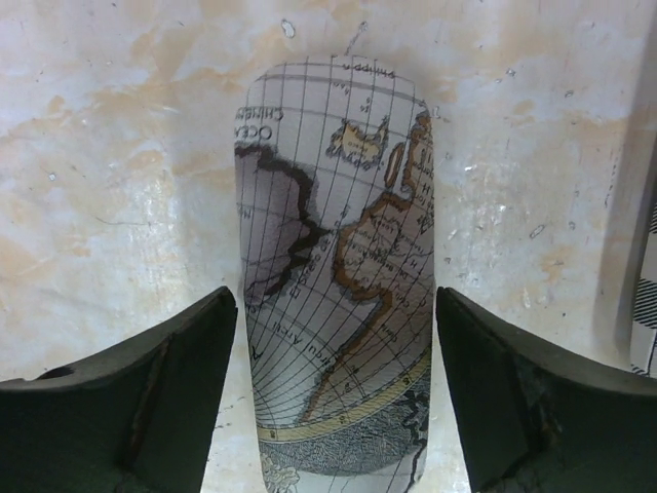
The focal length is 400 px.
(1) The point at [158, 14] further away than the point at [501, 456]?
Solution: Yep.
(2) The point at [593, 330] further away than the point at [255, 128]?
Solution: Yep.
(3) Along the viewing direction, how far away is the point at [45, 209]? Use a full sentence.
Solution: The depth at the point at [45, 209] is 0.151 metres.
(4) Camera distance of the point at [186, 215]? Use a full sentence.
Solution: From the lens, the point at [186, 215] is about 0.151 metres away.
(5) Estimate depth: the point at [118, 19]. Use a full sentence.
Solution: From the lens, the point at [118, 19] is about 0.135 metres away.
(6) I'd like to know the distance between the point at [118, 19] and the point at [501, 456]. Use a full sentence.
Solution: The Euclidean distance from the point at [118, 19] to the point at [501, 456] measures 0.174 metres.
